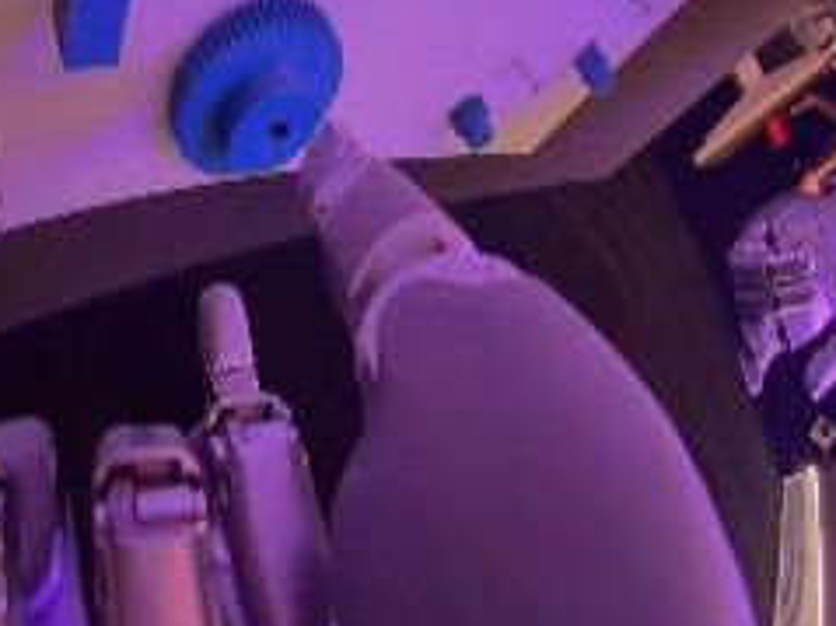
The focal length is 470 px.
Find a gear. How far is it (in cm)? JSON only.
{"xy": [257, 82], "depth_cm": 12.9}
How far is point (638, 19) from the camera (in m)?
0.252
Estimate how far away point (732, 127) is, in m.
1.130
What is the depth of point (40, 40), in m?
0.094
